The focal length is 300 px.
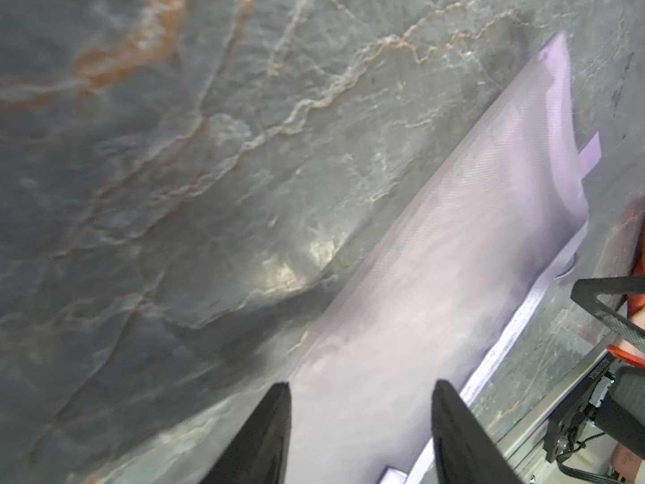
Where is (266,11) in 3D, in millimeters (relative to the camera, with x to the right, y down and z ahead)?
(-14, -54, 75)

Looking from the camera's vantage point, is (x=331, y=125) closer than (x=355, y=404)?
Yes

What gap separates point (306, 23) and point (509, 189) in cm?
11.6

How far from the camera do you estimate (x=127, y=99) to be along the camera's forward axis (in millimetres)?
69

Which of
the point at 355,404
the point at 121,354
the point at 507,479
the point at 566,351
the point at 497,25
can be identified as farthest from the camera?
the point at 566,351

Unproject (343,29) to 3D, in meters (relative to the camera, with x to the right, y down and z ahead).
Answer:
(0.006, -0.057, 0.084)

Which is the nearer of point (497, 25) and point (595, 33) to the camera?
point (497, 25)

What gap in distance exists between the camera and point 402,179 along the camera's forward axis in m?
0.11

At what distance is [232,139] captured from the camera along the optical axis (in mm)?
81

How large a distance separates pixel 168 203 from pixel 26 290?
1.27 inches

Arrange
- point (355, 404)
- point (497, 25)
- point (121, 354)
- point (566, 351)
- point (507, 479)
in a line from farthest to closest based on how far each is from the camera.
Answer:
point (566, 351) > point (355, 404) > point (497, 25) > point (121, 354) > point (507, 479)

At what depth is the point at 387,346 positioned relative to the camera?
0.433 feet

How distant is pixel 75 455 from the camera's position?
0.09 meters

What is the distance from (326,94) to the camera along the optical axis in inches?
3.45

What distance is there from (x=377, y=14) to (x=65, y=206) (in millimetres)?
92

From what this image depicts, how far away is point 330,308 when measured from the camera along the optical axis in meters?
0.11

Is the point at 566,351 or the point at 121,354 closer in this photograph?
the point at 121,354

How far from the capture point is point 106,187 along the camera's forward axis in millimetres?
73

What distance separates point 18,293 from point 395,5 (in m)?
0.12

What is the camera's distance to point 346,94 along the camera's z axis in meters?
0.09

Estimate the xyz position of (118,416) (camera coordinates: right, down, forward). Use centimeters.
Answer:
(-5.5, 4.4, 9.1)

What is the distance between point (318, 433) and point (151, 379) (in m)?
0.07
